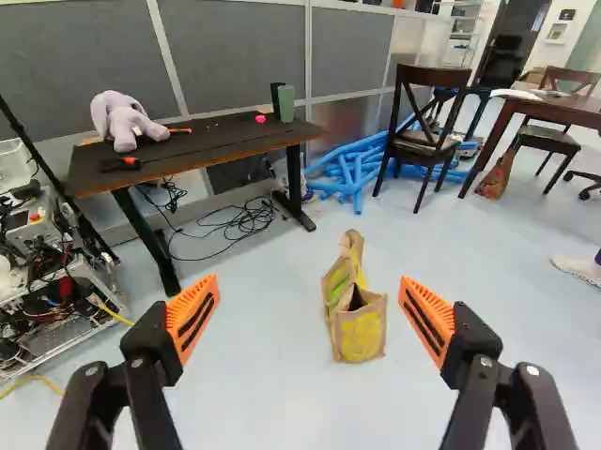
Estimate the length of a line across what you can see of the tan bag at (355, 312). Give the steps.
Physical span: about 31.4 cm
Edge pixels: (354, 362), (356, 285)
Apparent span = sqrt((356 - 354)^2 + (362 - 285)^2) = 77 px
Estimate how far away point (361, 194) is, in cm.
190.9
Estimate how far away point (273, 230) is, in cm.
155.7
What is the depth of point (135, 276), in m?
1.25
